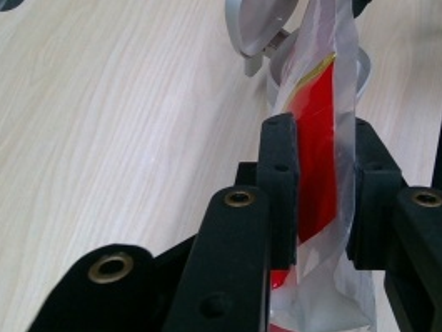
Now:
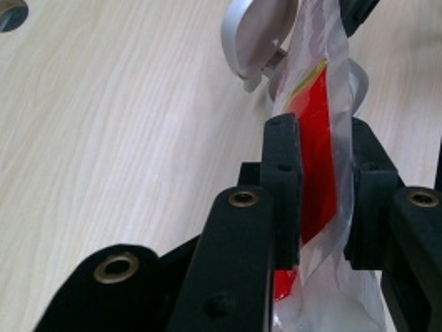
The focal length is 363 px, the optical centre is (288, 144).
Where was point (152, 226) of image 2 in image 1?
[148, 208]
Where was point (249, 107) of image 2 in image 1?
[249, 92]
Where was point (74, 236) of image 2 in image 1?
[67, 216]
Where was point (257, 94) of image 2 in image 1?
[258, 79]
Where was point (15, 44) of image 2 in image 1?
[13, 23]
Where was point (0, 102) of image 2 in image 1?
out of view
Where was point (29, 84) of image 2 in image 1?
[26, 63]
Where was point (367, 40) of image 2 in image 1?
[369, 29]
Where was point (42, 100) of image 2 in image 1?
[39, 80]
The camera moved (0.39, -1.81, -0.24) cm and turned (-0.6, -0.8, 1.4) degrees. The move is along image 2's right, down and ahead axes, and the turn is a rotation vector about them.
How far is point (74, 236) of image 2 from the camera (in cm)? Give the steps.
In image 1: (67, 216)
Lens distortion: small
Without the rotation = (67, 216) rotated by (0.6, 0.8, -1.4) degrees = (76, 217)
Disparity in y = 217 - 236 = -19 px
Pixels from centre = 217 - 144 = 73 px
Depth = (focal length · move down - pixels from centre · move ahead) / disparity = (363 · (-1.81) - 73 · (-0.24)) / (-19) = (-657.03 - (-17.52)) / (-19) = -639.51 / (-19) = 33.7 cm
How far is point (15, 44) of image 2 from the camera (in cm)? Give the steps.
In image 1: (13, 23)
Lens distortion: small
Without the rotation = (13, 23) rotated by (0.6, 0.8, -1.4) degrees = (17, 27)
Disparity in y = 27 - 44 = -17 px
Pixels from centre = 27 - 144 = -117 px
Depth = (focal length · move down - pixels from centre · move ahead) / disparity = (363 · (-1.81) - (-117) · (-0.24)) / (-17) = (-657.03 - 28.08) / (-17) = -685.11 / (-17) = 40.3 cm
